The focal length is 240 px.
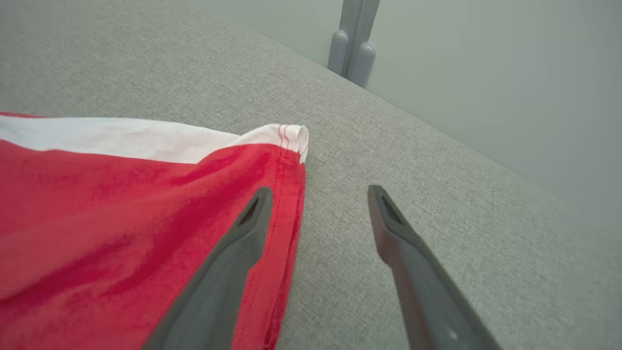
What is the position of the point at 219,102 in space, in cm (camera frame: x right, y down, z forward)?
(-8.3, -6.6, 22.0)

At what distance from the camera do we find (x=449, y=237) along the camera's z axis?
0.606 ft

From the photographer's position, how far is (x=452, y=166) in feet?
0.75

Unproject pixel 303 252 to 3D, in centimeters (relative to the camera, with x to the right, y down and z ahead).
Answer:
(-0.4, 5.3, 16.3)

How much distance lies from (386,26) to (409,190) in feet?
1.22

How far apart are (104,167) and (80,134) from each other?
0.109 feet

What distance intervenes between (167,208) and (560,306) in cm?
29.0

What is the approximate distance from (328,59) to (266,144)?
0.46 m

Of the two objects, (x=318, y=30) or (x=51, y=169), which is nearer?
(x=51, y=169)

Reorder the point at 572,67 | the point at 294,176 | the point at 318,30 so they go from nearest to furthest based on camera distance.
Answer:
the point at 294,176 → the point at 572,67 → the point at 318,30

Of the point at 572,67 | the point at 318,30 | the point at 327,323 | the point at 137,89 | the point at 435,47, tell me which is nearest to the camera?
the point at 327,323

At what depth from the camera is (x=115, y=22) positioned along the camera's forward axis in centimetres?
26.6

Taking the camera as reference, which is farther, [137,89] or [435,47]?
[435,47]

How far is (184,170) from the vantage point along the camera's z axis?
170mm

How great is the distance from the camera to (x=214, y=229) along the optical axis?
6.15 inches

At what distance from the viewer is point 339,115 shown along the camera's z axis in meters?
0.24

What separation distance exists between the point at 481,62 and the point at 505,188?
0.27m

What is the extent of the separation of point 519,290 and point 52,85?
1.411 ft

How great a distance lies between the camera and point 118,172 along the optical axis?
0.16 metres

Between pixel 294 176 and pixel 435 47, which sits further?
pixel 435 47

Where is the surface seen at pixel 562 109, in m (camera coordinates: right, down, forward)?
(0.393, -0.102, 0.355)

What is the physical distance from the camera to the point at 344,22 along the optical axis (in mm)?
473

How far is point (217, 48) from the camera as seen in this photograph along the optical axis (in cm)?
26.4
